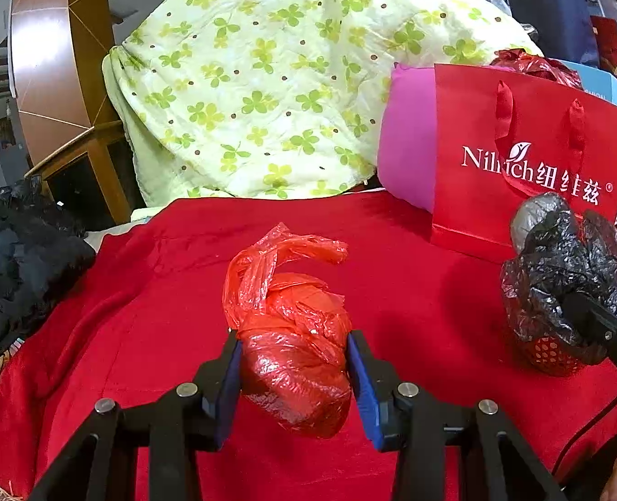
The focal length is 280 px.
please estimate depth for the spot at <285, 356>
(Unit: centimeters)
9.3
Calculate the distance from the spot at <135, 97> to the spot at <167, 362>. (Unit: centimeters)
94.2
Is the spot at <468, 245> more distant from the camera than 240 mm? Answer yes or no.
yes
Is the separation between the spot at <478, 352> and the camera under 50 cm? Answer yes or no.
yes
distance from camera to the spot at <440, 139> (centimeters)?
40.1
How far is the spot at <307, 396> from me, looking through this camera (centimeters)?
8.3
